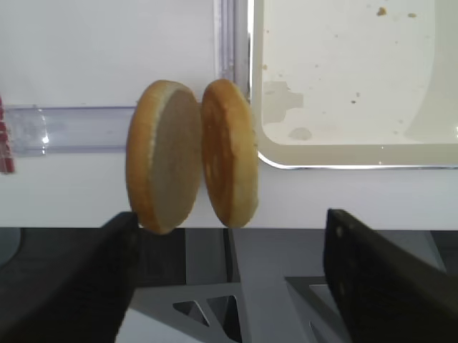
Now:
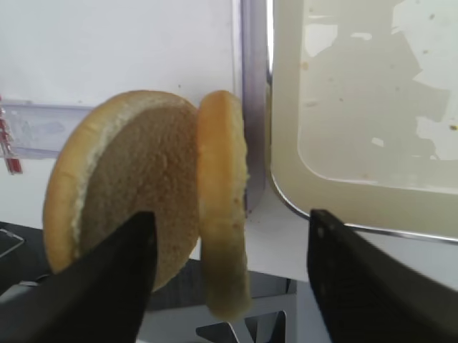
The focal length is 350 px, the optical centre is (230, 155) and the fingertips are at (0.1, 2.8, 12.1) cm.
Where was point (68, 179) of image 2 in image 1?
[145, 127]
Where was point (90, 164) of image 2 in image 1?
[157, 118]
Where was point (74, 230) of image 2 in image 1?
[149, 161]
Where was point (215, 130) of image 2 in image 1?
[232, 96]
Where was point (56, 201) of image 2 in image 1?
[139, 141]
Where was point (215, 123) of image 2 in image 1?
[230, 93]
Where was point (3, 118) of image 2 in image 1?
[4, 122]
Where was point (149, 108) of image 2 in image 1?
[178, 89]
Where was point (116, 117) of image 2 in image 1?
[164, 92]
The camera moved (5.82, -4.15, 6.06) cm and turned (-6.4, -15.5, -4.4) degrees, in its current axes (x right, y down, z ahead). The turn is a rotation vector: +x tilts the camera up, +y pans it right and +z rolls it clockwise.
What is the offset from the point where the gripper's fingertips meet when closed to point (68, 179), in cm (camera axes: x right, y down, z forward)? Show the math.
In image 1: (145, 127)
Lens distortion: small
Corrected for the turn = (145, 127) rotated by (6.4, 15.5, 4.4) degrees = (245, 85)
Parallax in x = 245 - 68 = 177 px
Pixels from centre = 245 - 230 = 15 px
Depth = (focal length × move right - pixels from centre × move ahead) / parallax = (350 × 5.82 - 15 × 6.06) / 177 = (2037 - 90.9) / 177 = 1946.1 / 177 = 11.0 cm
Right of the camera = (x - centre x) × depth / focal length = (68 - 230) × 11.0 / 350 = -5.1 cm
Down from the camera = (y - centre y) × depth / focal length = (179 - 155) × 11.0 / 350 = 0.8 cm
From the fingertips = (right, down, depth) - fingertips = (-5.1, 0.8, 11.0) - (0.1, 2.8, 12.1) = (-5.2, -2.0, -1.1) cm
Between the fingers? no
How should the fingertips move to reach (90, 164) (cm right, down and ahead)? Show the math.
In image 1: (157, 118)
Lens distortion: small
Corrected for the turn = (157, 118) rotated by (6.4, 15.5, 4.4) degrees = (257, 77)
Parallax in x = 257 - 90 = 167 px
Pixels from centre = 257 - 230 = 27 px
Depth = (focal length × move right - pixels from centre × move ahead) / parallax = (350 × 5.82 - 27 × 6.06) / 167 = (2037 - 163.62) / 167 = 1873.38 / 167 = 11.2 cm
Right of the camera = (x - centre x) × depth / focal length = (90 - 230) × 11.2 / 350 = -4.5 cm
Down from the camera = (y - centre y) × depth / focal length = (164 - 155) × 11.2 / 350 = 0.3 cm
From the fingertips = (right, down, depth) - fingertips = (-4.5, 0.3, 11.2) - (0.1, 2.8, 12.1) = (-4.6, -2.5, -0.9) cm
Between the fingers? no
